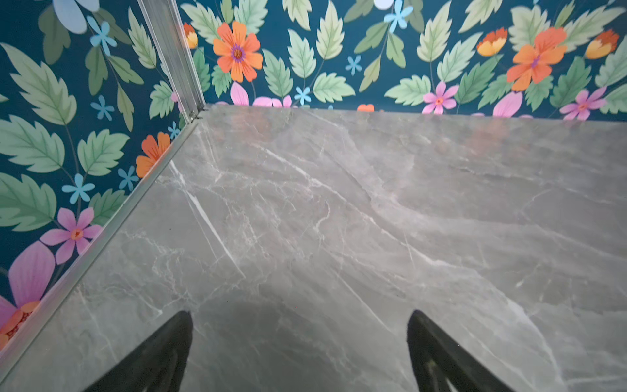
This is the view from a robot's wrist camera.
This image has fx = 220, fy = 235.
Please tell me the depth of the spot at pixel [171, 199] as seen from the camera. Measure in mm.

267

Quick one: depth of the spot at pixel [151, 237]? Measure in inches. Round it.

9

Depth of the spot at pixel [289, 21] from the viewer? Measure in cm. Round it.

36

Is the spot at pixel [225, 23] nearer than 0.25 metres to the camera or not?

no

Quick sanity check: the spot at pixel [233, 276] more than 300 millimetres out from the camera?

no

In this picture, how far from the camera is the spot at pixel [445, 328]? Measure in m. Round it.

0.17

